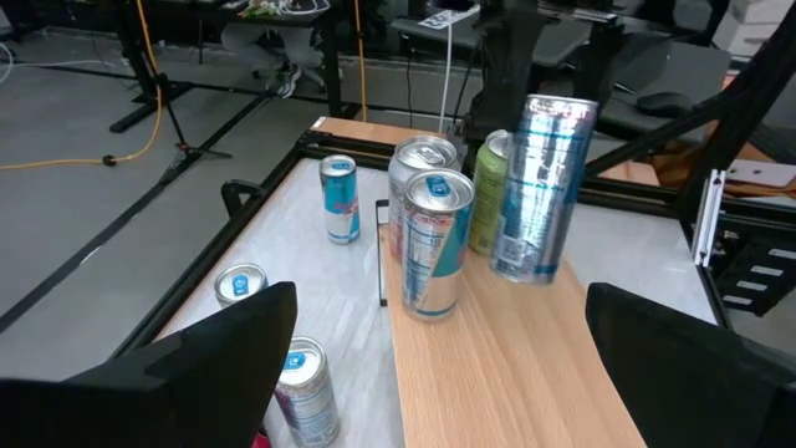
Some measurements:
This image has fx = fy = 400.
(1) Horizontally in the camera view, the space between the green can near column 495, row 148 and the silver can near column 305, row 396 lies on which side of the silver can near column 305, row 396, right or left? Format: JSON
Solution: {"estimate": "right"}
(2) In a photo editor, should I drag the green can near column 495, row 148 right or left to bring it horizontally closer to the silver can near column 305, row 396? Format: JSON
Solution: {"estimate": "left"}
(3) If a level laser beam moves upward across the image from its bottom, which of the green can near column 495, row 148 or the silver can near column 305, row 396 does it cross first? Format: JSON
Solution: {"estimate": "the silver can"}
